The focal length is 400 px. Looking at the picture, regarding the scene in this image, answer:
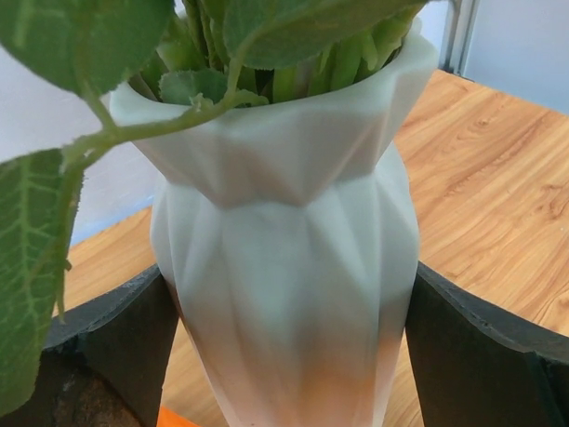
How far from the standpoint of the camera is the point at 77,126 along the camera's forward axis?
34.6 cm

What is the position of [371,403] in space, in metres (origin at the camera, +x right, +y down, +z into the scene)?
(0.027, 0.060, 0.124)

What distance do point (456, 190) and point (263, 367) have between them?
0.344m

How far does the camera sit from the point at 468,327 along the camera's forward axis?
3.53 inches

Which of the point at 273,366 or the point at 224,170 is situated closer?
the point at 224,170

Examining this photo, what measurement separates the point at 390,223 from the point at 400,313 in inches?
1.22

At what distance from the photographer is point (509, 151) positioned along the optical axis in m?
0.431

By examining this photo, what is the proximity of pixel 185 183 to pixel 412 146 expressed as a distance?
41.0 centimetres

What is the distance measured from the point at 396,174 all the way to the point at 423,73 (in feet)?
0.084

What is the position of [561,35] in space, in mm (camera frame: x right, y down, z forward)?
(350, -225, 494)

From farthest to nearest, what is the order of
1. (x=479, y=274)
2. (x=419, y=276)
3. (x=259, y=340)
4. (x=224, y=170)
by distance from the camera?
1. (x=479, y=274)
2. (x=419, y=276)
3. (x=259, y=340)
4. (x=224, y=170)

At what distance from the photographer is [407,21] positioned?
68 mm

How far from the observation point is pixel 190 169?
7.8cm

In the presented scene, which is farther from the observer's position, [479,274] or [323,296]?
[479,274]

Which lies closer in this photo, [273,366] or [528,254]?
[273,366]

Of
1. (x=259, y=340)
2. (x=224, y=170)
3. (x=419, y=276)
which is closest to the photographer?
(x=224, y=170)

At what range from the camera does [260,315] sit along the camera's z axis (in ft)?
0.306

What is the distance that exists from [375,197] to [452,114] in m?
0.462

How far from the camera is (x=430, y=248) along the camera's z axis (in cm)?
34.4

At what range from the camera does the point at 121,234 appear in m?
0.391

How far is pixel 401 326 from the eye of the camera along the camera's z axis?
11.4cm

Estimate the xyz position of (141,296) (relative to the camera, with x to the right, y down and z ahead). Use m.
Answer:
(-0.037, 0.022, 0.105)

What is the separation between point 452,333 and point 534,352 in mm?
32
